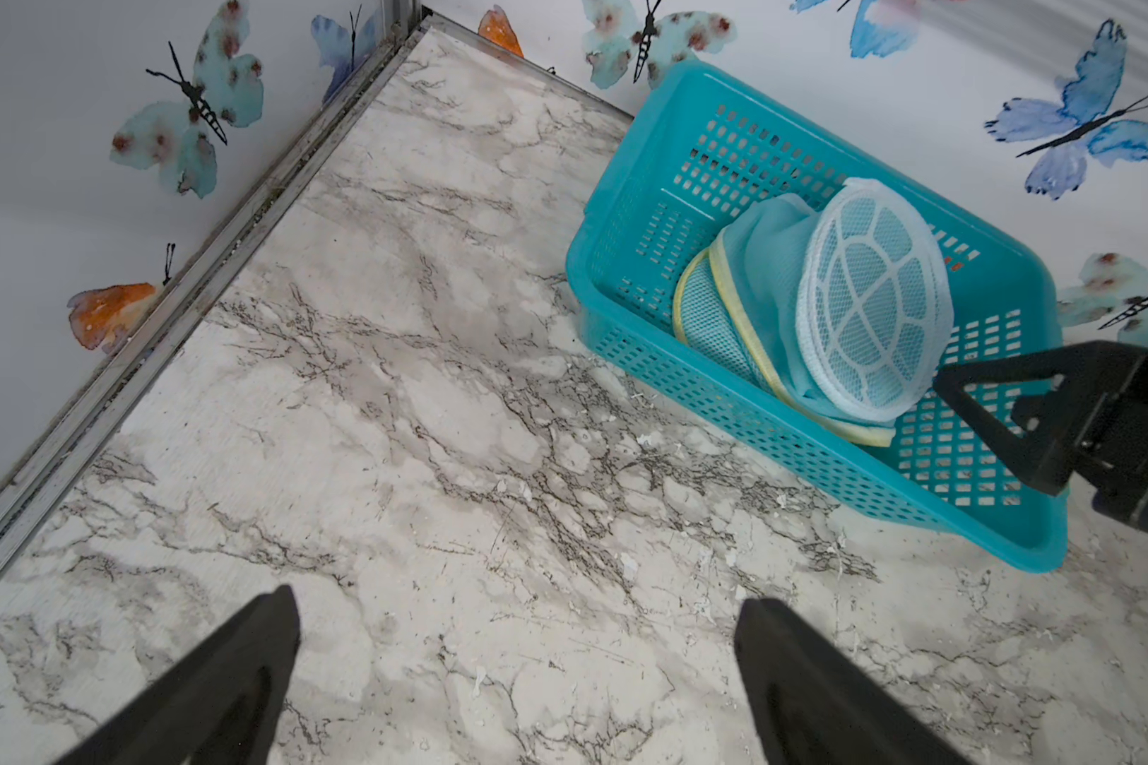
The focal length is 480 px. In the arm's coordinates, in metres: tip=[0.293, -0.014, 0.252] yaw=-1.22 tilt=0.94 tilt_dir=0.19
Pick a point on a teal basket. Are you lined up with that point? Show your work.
Teal basket: pixel (713, 151)
Spot straight below the gripper: (437, 602)
Error right in the image ≈ 0.222 m
Error up in the image ≈ 0.345 m
Image right, in the arm's axes = (cos(yaw), sin(yaw)) = (cos(-1.22), sin(-1.22)) = (0.344, -0.939)
Image up, in the arm's axes = (-sin(yaw), cos(yaw)) = (0.939, 0.344)
Move = error right · image right + error up · image up = 0.222 · (0.344, -0.939) + 0.345 · (0.939, 0.344) = (0.400, -0.090) m
Target = tip + move = (0.293, -0.014) + (0.400, -0.090) = (0.693, -0.104) m
Length of the move = √(0.400² + (-0.090)²) = 0.410 m
Lined up (within 0.02 m)? 0.410 ≥ 0.02, so no
